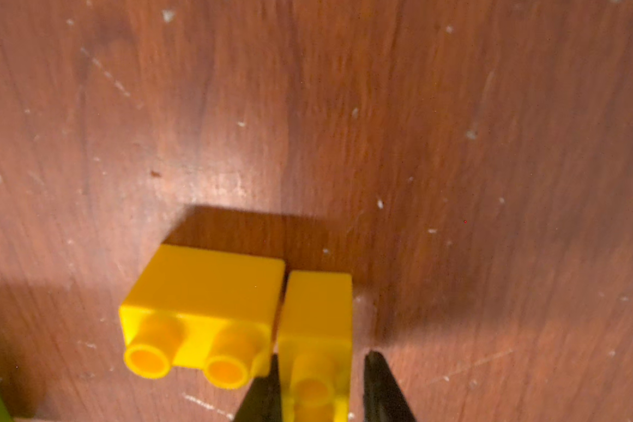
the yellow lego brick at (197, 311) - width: 0.03 metres
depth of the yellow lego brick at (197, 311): 0.07 metres
